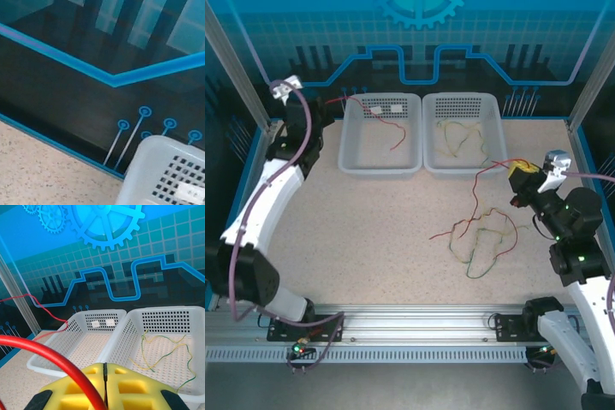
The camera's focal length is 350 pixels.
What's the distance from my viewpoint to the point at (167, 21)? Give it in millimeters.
385

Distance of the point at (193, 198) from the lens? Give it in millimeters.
490

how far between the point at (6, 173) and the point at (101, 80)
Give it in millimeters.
185

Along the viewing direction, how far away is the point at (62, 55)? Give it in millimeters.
462

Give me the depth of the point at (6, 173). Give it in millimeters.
484

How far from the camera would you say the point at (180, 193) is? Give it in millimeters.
492

